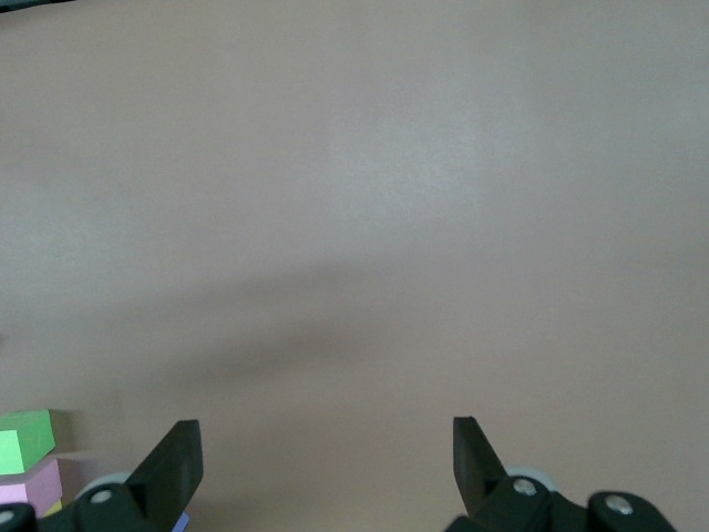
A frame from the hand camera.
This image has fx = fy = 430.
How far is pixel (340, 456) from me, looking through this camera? 63 cm
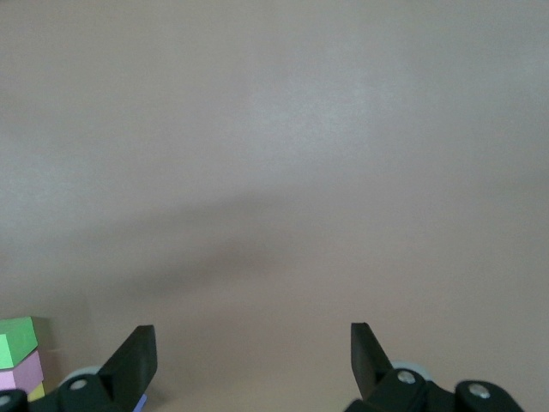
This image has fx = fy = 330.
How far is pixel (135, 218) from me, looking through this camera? 58 cm
